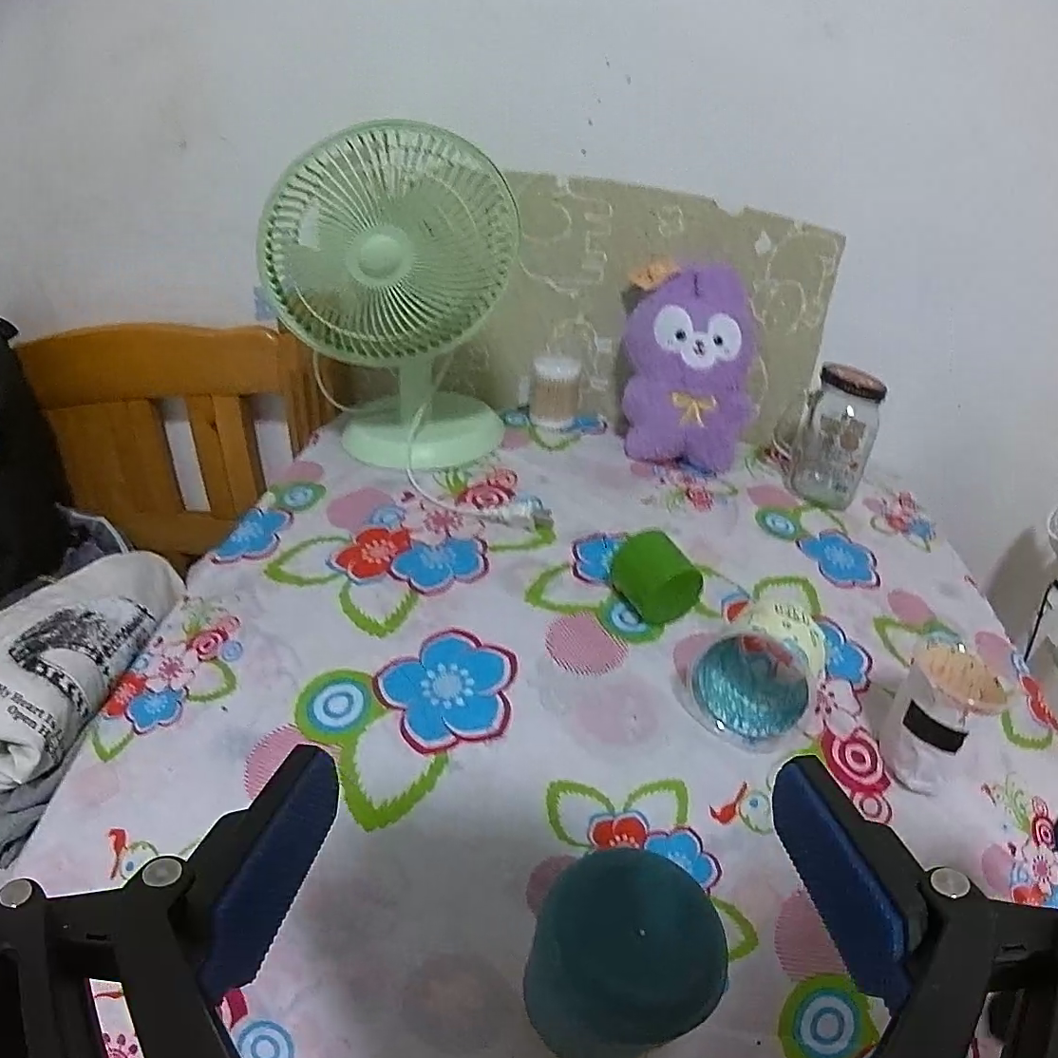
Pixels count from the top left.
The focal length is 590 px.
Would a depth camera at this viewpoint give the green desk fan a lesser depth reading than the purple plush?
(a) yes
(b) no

a

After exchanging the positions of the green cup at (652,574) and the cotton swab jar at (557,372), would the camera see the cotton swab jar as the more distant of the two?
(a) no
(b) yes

a

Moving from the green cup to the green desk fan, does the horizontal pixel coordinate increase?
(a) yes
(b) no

b

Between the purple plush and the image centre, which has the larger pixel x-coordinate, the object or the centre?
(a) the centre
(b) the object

b

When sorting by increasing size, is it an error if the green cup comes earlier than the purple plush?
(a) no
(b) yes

a

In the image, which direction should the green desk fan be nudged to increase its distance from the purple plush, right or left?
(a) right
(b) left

b

